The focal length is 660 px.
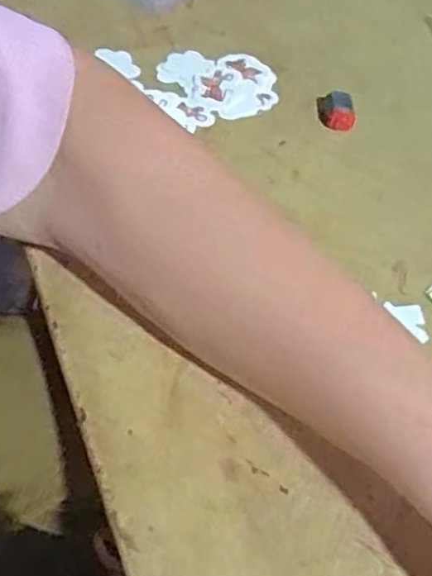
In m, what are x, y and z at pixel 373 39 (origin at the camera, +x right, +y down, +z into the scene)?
(0.134, -0.212, 0.540)

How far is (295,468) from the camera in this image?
0.31 metres

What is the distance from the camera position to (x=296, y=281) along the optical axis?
0.815 feet

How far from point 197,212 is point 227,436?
0.386 ft

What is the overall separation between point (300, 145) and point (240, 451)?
221mm

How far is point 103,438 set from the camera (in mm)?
309

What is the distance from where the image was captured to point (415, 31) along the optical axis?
549 millimetres

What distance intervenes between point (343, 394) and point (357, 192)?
0.21m

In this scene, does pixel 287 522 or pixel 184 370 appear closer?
pixel 287 522

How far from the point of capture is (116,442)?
1.010 ft

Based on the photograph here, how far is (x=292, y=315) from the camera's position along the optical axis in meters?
0.24

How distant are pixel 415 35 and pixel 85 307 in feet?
1.27

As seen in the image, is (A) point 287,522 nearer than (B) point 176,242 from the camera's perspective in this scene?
No

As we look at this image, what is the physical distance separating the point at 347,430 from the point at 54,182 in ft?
0.49

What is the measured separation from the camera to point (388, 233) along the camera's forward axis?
1.325ft

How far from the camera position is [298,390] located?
9.68 inches

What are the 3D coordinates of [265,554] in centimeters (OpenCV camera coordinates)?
(2.0, 10.8, 29.0)

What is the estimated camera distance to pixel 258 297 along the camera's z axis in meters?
0.25

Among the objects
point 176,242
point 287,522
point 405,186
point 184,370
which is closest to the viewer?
point 176,242

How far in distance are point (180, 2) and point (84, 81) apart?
0.30 m

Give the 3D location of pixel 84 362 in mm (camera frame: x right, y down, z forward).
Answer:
(-65, 35, 330)

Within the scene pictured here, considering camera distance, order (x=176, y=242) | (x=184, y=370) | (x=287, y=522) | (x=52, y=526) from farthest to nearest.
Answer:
1. (x=52, y=526)
2. (x=184, y=370)
3. (x=287, y=522)
4. (x=176, y=242)
